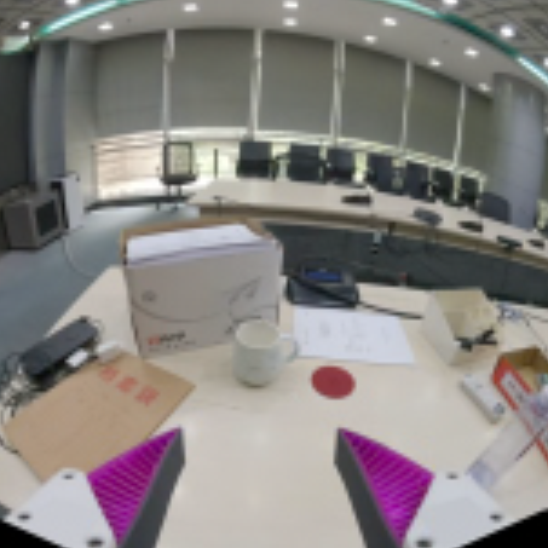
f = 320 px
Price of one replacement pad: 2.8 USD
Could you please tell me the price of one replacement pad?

2.8 USD

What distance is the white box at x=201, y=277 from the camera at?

59.1 cm.

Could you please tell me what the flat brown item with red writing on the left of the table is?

A brown paper envelope

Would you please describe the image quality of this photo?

The image is low in resolution and a little blurry, with wide-angle distortion.

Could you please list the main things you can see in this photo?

There is a mug, a cardboard box, a brown envelope, papers, a red disc, a desk phone, tables and office chairs.

